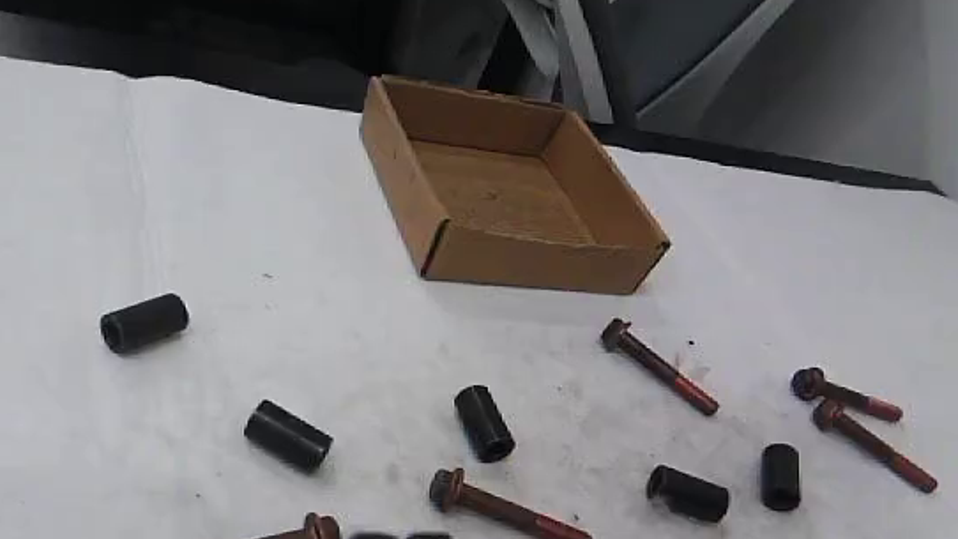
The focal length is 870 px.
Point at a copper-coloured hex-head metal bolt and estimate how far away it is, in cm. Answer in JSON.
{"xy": [617, 338], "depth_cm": 48.8}
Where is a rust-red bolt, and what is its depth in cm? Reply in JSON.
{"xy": [806, 382], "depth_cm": 51.3}
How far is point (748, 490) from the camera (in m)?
0.443
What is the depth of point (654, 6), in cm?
101.7
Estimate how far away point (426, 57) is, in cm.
189.2
